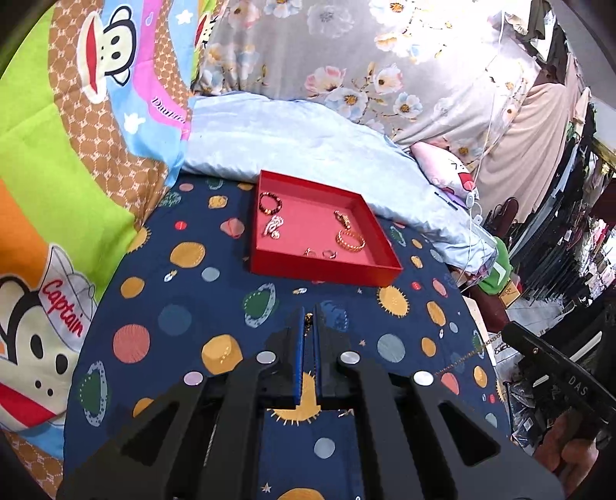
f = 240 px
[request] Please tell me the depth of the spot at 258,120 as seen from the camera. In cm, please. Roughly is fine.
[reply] About 75 cm.
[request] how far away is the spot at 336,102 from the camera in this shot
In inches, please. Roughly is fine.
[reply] About 42 in.
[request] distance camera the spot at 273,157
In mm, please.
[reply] About 549 mm.
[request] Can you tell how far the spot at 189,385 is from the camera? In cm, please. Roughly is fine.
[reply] About 6 cm.
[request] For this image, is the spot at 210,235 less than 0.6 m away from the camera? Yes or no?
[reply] Yes.
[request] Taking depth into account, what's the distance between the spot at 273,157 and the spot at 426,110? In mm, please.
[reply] About 1047 mm.
